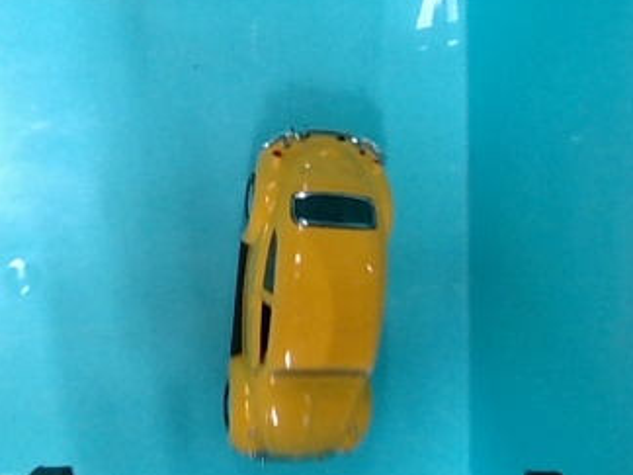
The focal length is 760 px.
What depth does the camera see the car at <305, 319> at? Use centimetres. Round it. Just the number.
22
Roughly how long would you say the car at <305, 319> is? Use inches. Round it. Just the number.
4
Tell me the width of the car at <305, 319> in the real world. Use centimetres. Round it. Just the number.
5
